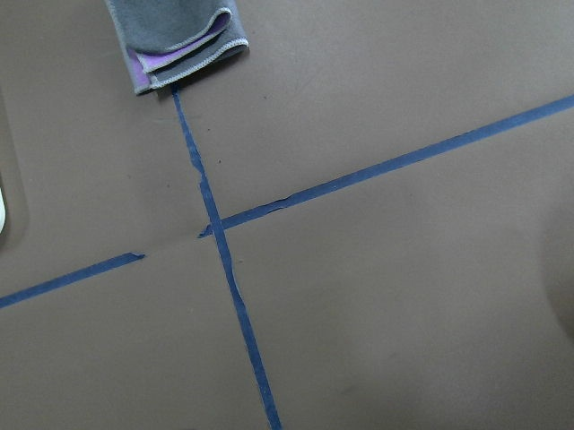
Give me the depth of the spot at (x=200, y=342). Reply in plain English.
Somewhere near 0.371 meters.
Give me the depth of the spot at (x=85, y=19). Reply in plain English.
Somewhere near 0.424 meters.
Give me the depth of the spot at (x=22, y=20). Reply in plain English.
Somewhere near 0.435 meters.
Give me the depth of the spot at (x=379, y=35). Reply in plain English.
Somewhere near 0.381 meters.
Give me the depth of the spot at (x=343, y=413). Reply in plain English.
Somewhere near 0.349 meters.
